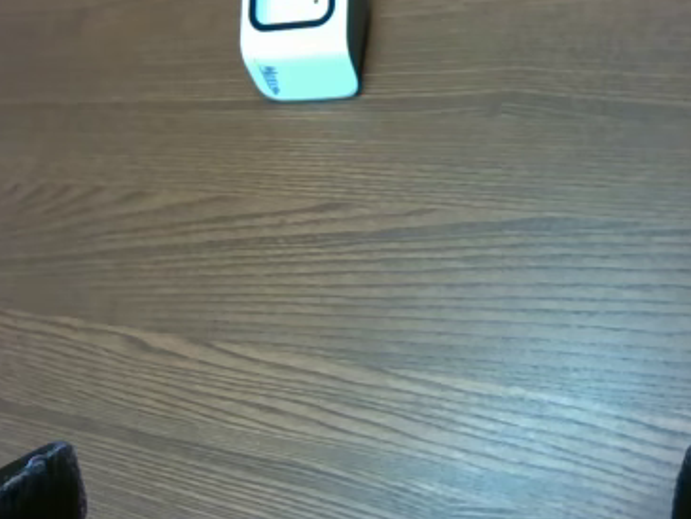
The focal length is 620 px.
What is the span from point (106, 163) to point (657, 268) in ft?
1.526

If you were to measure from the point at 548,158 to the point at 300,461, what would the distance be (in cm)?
27.3

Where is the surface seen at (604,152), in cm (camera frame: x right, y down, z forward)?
(18.3, -7.5, 42.2)

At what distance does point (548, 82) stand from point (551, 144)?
55mm

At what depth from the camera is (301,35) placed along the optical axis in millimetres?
465

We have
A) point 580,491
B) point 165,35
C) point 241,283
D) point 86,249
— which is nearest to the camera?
point 580,491

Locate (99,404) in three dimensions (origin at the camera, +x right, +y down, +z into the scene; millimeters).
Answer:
(-187, 111, 479)

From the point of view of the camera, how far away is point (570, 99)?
444 millimetres

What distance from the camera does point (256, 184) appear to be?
0.506 meters

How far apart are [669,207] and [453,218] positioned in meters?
0.144

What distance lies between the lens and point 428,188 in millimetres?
456

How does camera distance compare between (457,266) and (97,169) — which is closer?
(457,266)

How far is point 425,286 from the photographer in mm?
429

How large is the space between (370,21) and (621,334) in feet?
1.095

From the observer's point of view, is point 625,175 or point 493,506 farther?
point 625,175

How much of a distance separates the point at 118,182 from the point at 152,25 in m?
0.176

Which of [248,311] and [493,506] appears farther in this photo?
[248,311]

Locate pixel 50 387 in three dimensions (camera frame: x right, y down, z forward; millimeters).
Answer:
(-234, 102, 499)

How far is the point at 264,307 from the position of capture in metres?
0.463

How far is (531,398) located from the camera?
14.97 inches

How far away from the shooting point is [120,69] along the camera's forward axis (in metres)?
0.609

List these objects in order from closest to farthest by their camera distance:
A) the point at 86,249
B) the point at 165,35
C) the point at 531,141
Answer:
the point at 531,141 < the point at 86,249 < the point at 165,35

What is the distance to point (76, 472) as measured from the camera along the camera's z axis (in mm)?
96
